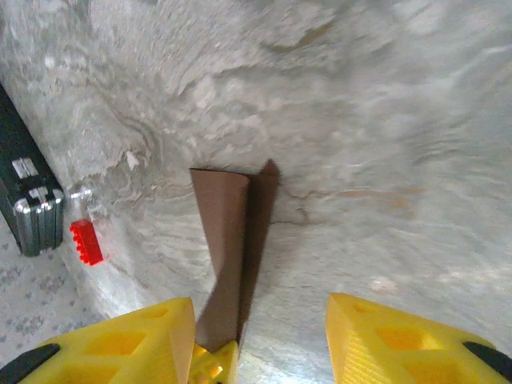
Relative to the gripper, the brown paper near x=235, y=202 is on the left.
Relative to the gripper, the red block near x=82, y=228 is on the left.
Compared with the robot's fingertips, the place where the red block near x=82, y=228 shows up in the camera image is higher.
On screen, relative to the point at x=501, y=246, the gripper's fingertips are lower.
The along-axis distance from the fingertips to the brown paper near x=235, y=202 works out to 4.2 inches.
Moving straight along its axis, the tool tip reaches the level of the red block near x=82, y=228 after 12.1 inches.
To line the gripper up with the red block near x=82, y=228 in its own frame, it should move 9.7 inches to the left and 6.3 inches down.
